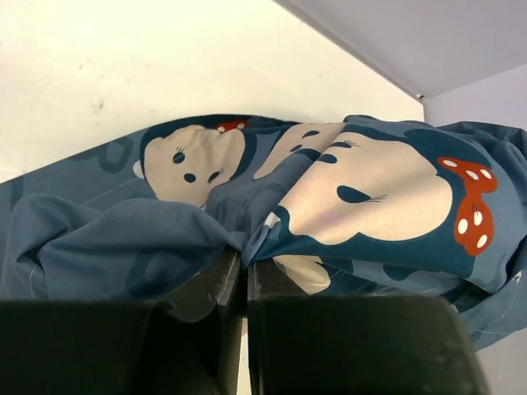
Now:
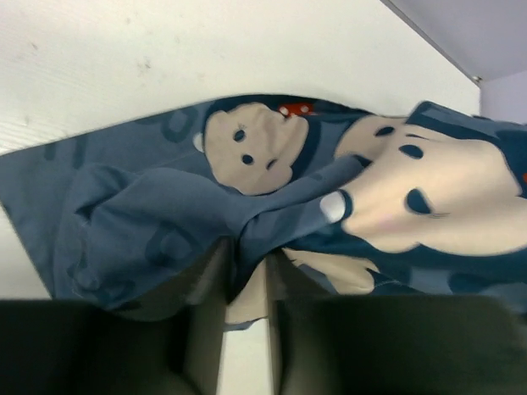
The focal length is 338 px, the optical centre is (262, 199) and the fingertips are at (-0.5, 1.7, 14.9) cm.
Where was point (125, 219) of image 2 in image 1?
[90, 255]
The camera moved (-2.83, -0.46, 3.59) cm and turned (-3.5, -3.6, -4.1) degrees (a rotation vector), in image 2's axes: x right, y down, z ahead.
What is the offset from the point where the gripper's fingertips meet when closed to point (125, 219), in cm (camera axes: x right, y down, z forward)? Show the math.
Same point in image 1: (90, 255)
Lens distortion: too large to triangulate
Estimated depth ≈ 22.3 cm
Right of the camera = (x − centre x) × depth ÷ focal length = (125 − 262) × 22.3 ÷ 338 = -9.0 cm
Down from the camera = (y − centre y) × depth ÷ focal length = (219 − 199) × 22.3 ÷ 338 = 1.3 cm
From the fingertips = (right, down, depth) − fingertips = (-9.0, 1.3, 22.3) − (-0.5, 1.7, 14.9) = (-8.5, -0.4, 7.4) cm
Between the fingers? no
